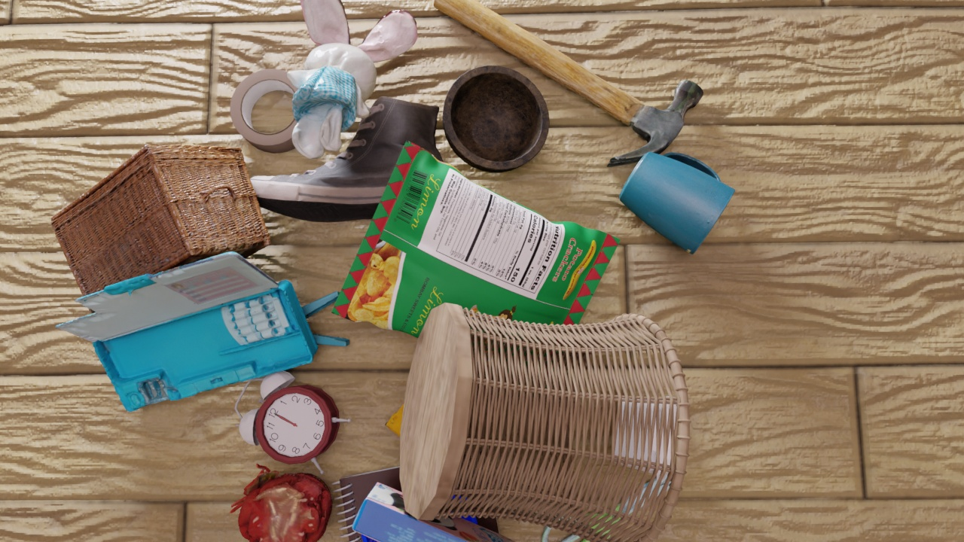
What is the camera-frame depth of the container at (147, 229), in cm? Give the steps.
Edges: (55, 235), (252, 186)
True span across the line of sight ≈ 21.3 cm
Span in the image = √((252 - 55)² + (235 - 186)²) = 203 px
Focal length ≈ 690 px
Depth = focal length · true span / span in the image = 690 · 21.3 / 203 = 72.4 cm
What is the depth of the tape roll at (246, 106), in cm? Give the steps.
Edges: (264, 69), (264, 151)
True span across the line of sight ≈ 9.7 cm
Span in the image = 151 - 69 = 82 px
Depth = focal length · true span / span in the image = 690 · 9.7 / 82 = 81.6 cm
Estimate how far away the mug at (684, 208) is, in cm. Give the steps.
Edges: (634, 167), (716, 221)
True span across the line of sight ≈ 11.1 cm
Span in the image = √((716 - 634)² + (221 - 167)²) = 98 px
Depth = focal length · true span / span in the image = 690 · 11.1 / 98 = 78.2 cm
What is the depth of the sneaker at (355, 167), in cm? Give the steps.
Edges: (271, 211), (437, 107)
True span across the line of sight ≈ 22.1 cm
Span in the image = √((437 - 271)² + (211 - 107)²) = 196 px
Depth = focal length · true span / span in the image = 690 · 22.1 / 196 = 77.8 cm
